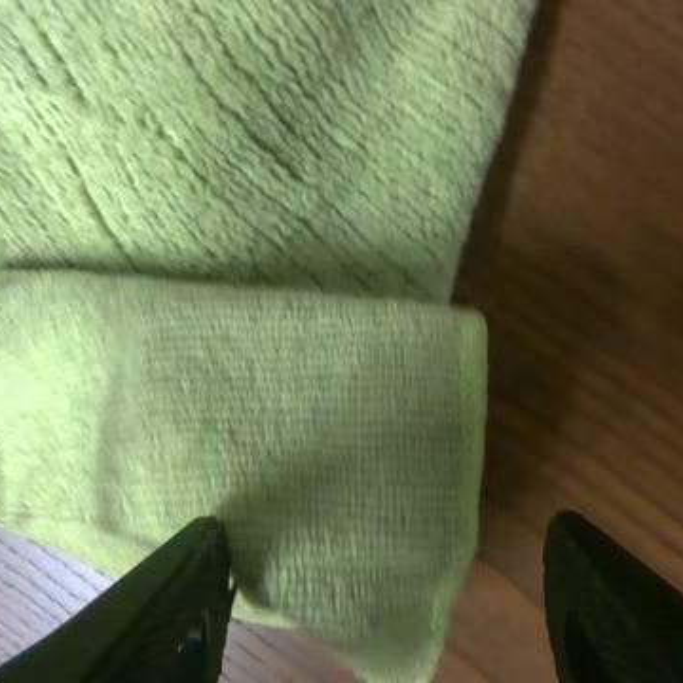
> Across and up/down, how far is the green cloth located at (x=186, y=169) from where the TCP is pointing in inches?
Correction is 1.9 inches to the left and 1.8 inches up.
